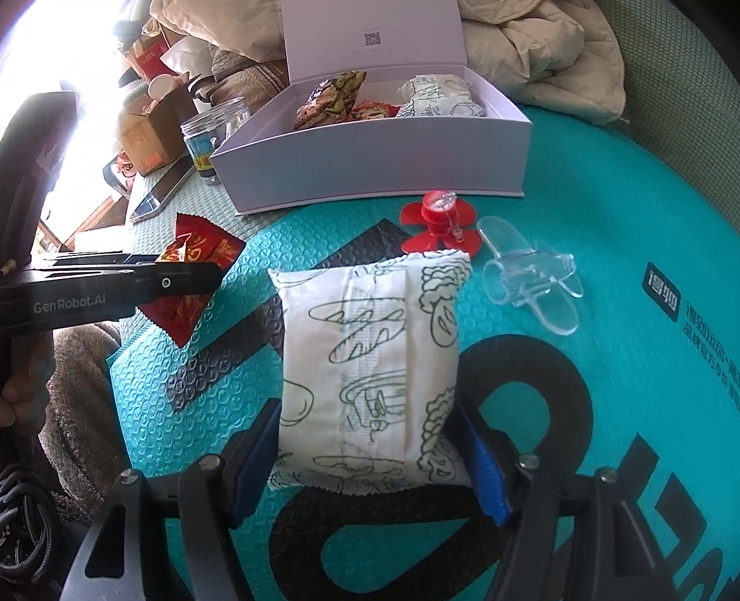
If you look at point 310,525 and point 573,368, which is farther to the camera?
point 573,368

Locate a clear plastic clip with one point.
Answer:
(530, 279)

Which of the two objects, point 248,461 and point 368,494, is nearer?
point 248,461

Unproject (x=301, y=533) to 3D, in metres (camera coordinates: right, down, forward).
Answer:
(-0.029, 0.099, 0.095)

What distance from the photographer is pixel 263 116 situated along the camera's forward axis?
0.805 feet

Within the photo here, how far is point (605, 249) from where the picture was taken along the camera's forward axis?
0.15m

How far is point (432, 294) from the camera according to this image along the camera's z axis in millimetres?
92

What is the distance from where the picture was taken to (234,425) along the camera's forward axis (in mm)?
125

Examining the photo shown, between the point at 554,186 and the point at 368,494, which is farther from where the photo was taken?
the point at 554,186

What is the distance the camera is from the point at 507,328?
0.448 feet

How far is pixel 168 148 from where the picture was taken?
35.5 centimetres

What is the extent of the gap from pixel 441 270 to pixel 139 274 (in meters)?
0.12

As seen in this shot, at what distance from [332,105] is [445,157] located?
0.15 metres

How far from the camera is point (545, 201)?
185 mm

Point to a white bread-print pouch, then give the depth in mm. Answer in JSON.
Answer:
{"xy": [370, 356], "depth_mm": 90}

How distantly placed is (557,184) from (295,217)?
8.27 inches

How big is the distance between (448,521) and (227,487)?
87 millimetres

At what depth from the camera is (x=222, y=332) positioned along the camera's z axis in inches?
6.14

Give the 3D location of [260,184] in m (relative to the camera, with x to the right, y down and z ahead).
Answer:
(-0.080, -0.086, 0.196)
